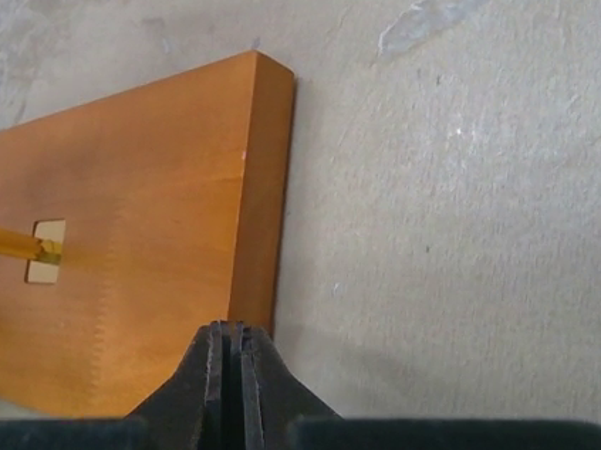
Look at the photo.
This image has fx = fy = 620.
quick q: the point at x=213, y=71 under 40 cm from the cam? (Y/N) Y
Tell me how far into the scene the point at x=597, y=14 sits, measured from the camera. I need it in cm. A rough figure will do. About 15 cm
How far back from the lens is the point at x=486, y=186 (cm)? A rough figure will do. About 15 cm
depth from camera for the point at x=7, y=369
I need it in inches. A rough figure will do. About 9 in
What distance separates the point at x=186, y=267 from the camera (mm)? About 183 mm
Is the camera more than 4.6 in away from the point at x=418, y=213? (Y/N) Y
